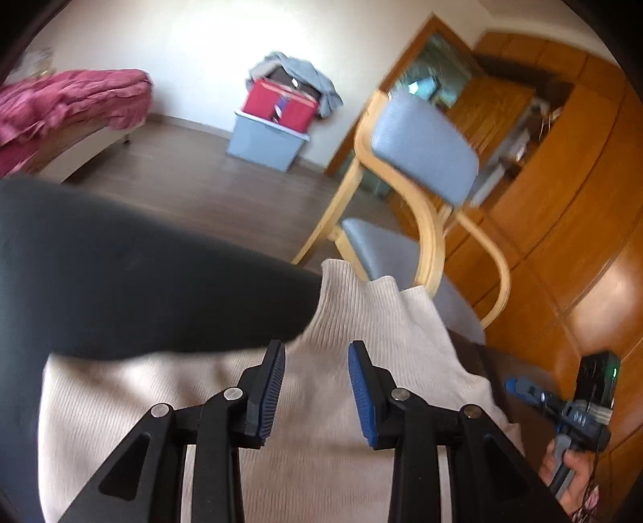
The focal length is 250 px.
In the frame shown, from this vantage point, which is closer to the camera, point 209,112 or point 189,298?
point 189,298

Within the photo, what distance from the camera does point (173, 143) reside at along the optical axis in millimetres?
1405

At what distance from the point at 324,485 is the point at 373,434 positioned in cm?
8.9

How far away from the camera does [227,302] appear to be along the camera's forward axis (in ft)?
0.630

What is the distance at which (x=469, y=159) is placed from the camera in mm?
643

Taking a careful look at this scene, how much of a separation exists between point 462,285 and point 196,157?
197.4cm

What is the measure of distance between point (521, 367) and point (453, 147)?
25.84 inches

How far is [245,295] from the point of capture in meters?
0.206

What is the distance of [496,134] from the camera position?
55.30 inches

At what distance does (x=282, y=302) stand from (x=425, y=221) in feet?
0.883

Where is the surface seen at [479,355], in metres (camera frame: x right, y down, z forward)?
(0.281, 0.125, 0.352)

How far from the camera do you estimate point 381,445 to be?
66 mm

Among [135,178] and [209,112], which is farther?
[209,112]

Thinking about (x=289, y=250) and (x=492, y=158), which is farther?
(x=492, y=158)

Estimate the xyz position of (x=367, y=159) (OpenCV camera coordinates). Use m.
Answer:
(0.109, -0.271, 0.491)

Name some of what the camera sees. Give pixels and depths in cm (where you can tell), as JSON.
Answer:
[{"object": "magenta cover", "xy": [68, 101]}, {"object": "black cloth", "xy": [141, 282], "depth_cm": 16.0}, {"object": "beige ribbed knit garment", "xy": [322, 443], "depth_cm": 13.9}, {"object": "wooden armchair", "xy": [422, 149], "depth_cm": 55.9}]

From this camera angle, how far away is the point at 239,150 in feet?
5.360

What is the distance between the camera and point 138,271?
0.163 metres
